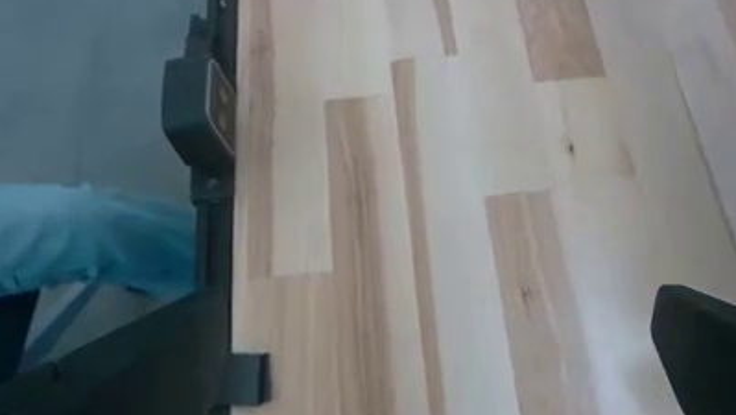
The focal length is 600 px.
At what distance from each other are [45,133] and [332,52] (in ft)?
3.928

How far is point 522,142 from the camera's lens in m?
0.357

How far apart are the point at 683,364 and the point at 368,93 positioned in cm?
30.3

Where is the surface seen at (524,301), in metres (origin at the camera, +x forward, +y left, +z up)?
(0.317, -0.084, -0.050)

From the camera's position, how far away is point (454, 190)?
34.7cm

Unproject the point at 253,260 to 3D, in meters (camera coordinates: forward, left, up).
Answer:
(0.336, 0.063, -0.030)

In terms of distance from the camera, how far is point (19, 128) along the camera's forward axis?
1.370 m

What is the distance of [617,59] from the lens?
379mm

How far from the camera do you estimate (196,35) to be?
1.185 ft

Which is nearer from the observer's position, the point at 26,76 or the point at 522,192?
the point at 522,192

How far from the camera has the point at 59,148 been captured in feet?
4.402

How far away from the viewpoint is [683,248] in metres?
0.324

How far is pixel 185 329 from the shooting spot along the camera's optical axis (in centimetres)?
9.0

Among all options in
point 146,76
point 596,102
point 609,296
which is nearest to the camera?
point 609,296

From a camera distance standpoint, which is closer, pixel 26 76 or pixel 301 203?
pixel 301 203

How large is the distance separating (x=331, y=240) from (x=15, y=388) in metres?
0.270

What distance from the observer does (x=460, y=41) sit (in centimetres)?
39.2

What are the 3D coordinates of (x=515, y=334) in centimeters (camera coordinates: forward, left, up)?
(31.0, -7.7, -6.6)

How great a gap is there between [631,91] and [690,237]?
9.9 centimetres

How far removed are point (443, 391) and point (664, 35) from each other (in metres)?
0.271

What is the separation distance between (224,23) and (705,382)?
0.386 metres

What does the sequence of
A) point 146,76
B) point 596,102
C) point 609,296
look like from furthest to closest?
1. point 146,76
2. point 596,102
3. point 609,296
